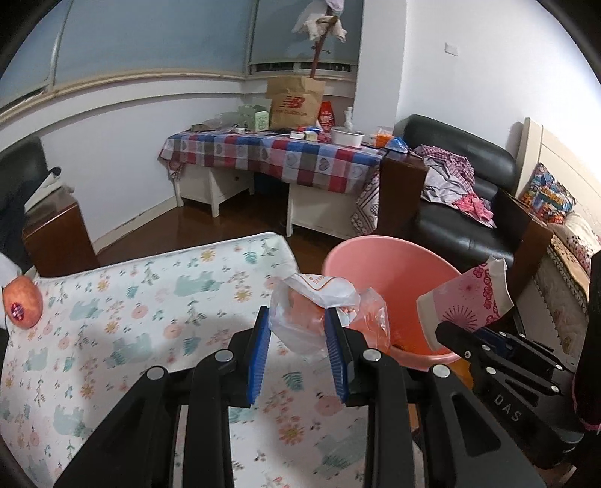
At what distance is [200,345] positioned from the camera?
0.217 metres

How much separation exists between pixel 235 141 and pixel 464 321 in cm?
120.1

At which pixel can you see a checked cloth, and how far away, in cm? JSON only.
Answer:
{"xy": [270, 154], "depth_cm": 100.7}

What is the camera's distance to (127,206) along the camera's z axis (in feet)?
3.733

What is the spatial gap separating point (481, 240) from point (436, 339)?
917 millimetres

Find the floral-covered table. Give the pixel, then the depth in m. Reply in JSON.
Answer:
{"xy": [150, 300], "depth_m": 0.249}

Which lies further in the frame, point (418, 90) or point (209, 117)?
point (209, 117)

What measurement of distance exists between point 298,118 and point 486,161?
3.836 feet

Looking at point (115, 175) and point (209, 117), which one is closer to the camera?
point (115, 175)

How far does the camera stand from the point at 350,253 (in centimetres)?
32.8

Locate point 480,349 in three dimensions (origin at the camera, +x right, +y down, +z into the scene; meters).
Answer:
(0.116, 0.060, 0.105)

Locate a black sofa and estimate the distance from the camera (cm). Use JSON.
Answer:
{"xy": [450, 230], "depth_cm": 80.7}

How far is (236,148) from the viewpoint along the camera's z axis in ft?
3.513

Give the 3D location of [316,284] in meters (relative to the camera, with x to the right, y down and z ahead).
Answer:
(0.010, 0.017, 0.132)

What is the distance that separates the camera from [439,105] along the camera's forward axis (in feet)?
3.500

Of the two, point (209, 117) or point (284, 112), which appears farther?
point (209, 117)

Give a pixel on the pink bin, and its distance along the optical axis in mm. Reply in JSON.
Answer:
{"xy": [390, 274], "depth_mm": 375}

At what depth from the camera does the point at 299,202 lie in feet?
3.798

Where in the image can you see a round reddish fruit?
[22, 306]

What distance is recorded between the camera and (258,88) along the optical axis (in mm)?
1540

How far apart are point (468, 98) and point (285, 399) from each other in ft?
5.837

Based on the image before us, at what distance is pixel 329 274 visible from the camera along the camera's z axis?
0.887 feet
